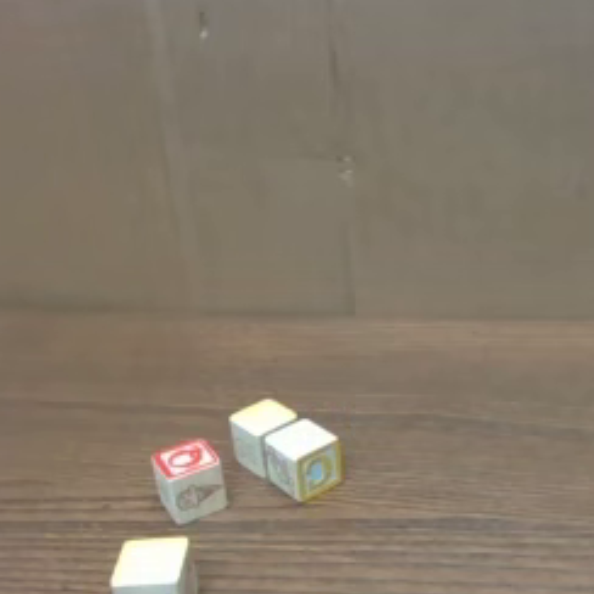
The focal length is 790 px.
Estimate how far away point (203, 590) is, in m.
0.377
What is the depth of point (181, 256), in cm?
67.5
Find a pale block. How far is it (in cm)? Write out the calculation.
Location: (191, 473)
Edge pixels: (178, 447), (203, 515)
Span in pixels = √((203 - 178)² + (515 - 447)²) = 72 px
Physical span ≈ 3.9 cm
Depth = focal length · physical span / span in pixels = 790 · 3.9 / 72 = 42.8 cm
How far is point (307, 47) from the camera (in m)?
0.575
